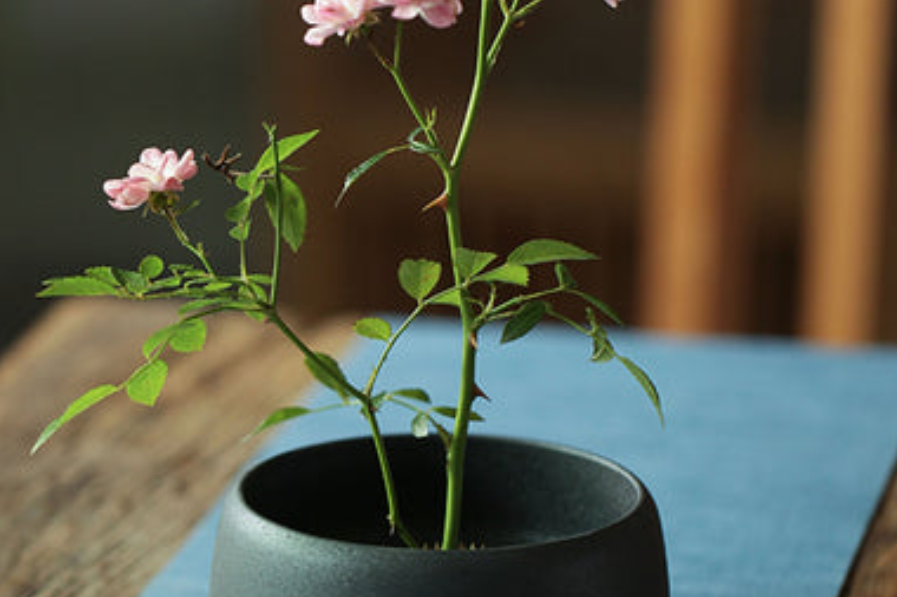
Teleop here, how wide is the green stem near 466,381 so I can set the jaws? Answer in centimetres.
approx. 0.5 centimeters
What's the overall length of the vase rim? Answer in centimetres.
approx. 14.6 centimeters
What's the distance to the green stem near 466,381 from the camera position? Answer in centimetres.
approx. 104.5 centimeters
